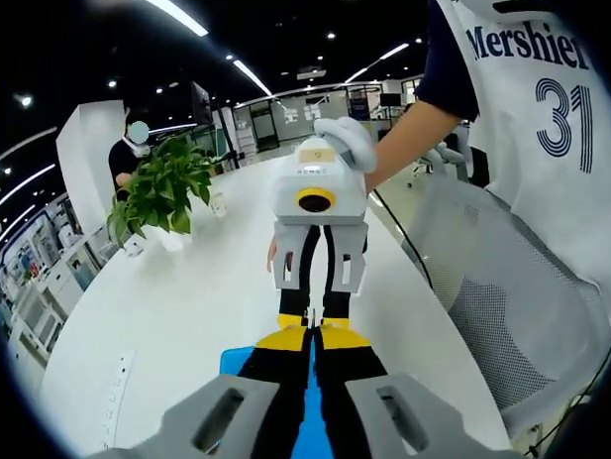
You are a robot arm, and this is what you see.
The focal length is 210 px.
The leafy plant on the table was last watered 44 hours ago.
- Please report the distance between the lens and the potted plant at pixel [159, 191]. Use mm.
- The depth is 441 mm.
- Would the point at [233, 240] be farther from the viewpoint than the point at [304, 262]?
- Yes
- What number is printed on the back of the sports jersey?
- 31
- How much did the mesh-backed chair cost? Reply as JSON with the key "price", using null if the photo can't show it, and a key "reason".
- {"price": null, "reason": "The photo doesn't show what the chair cost."}
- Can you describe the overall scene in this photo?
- A hand-held gripper with black and yellow fingers is being held over a long white table in an indoor workspace with a dark ceiling and strip lights. A leafy green plant stands on the table, and a person in a white jersey is on the right beside a grey mesh chair. Another person is partly visible in the background on the left.
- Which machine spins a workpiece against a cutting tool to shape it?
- A lathe
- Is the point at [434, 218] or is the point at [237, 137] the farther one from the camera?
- It would be the point at [237, 137].
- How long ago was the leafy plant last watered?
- 44 hours ago
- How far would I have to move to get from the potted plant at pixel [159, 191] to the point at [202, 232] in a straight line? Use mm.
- Close to 264 mm.
